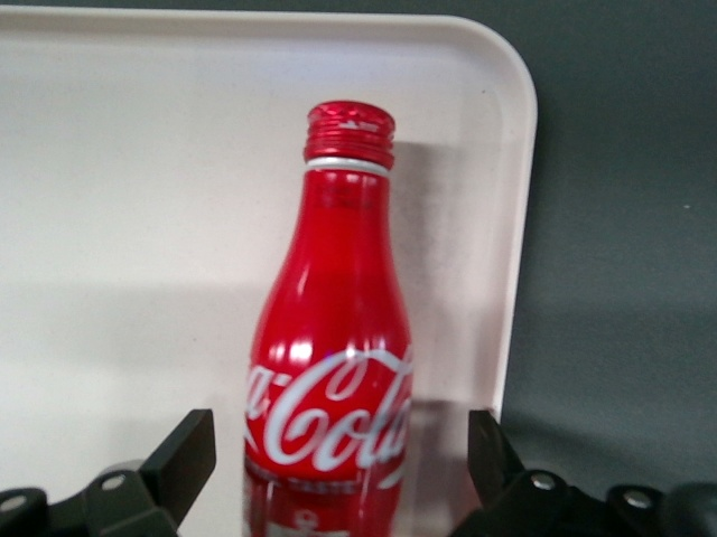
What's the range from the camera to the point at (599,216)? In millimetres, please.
Maybe 167 millimetres.

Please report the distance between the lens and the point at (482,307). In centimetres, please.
Somewhere near 17.1 centimetres.

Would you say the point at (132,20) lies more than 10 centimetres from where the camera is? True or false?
True.

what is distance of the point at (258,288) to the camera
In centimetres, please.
Close to 18.3 centimetres.

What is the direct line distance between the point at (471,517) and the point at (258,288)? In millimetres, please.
Around 129 millimetres, point to point.

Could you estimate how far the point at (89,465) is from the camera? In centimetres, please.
19.1 centimetres, roughly.

